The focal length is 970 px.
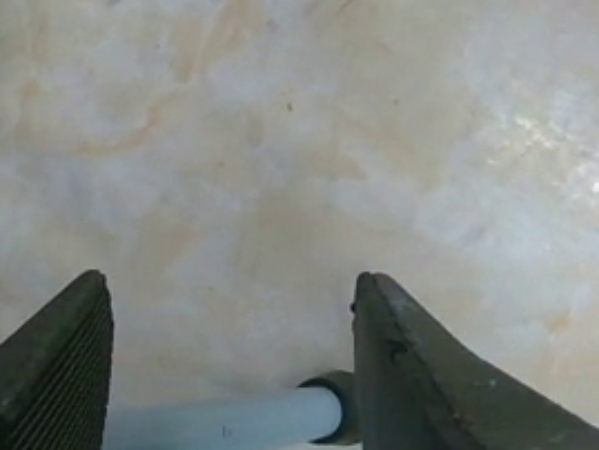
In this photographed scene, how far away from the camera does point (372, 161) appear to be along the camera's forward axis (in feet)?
0.865

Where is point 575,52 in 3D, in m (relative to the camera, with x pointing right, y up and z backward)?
(0.071, 0.045, -0.253)

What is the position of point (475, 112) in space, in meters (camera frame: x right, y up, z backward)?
(0.046, 0.030, -0.259)

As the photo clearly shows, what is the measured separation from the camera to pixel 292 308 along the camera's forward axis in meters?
0.273

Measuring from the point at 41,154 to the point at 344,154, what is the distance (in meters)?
0.087

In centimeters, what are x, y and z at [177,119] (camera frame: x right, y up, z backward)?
(-3.5, 3.0, -26.7)

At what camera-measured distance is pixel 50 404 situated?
98 millimetres

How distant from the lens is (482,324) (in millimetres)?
269

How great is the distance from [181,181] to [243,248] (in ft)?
0.084

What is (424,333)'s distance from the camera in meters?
0.120

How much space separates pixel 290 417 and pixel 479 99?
0.326 feet

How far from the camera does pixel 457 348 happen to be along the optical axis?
11.4 cm

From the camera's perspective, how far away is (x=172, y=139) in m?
0.269

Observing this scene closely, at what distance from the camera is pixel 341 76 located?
26.1 centimetres

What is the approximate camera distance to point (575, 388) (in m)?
0.269

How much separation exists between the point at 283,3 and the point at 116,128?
2.31 inches
